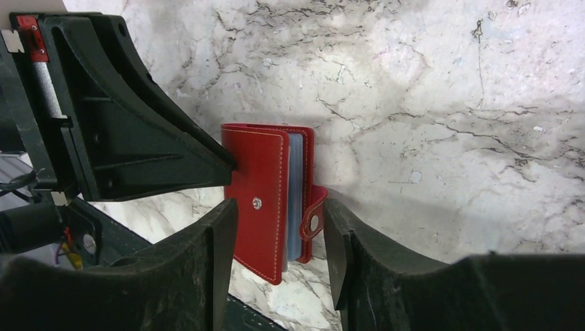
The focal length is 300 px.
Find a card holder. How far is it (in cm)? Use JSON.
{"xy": [256, 143], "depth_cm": 19.7}
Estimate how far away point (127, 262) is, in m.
0.074
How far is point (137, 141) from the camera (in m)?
0.175
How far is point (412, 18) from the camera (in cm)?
16.7
